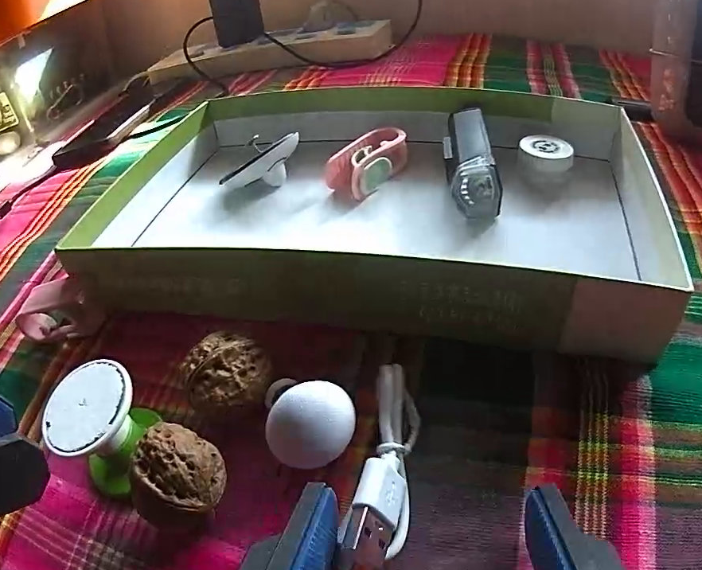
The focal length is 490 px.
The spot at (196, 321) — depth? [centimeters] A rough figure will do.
19 centimeters

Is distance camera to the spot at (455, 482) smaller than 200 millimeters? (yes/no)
yes

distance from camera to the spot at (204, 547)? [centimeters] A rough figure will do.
12 centimeters

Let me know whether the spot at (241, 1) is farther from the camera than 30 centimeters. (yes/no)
yes

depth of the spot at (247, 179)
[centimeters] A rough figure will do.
24 centimeters

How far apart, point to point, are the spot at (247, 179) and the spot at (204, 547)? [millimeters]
174 millimeters

